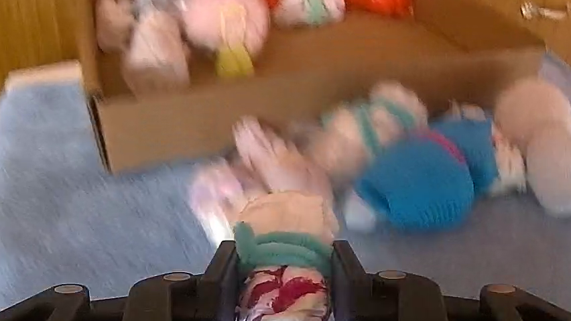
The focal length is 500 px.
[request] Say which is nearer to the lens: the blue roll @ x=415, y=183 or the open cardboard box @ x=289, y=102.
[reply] The blue roll
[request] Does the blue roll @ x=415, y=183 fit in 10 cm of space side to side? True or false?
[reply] True
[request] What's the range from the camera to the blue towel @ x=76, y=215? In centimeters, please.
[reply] 25.8 cm
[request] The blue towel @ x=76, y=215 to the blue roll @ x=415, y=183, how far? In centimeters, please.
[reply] 18.3 cm
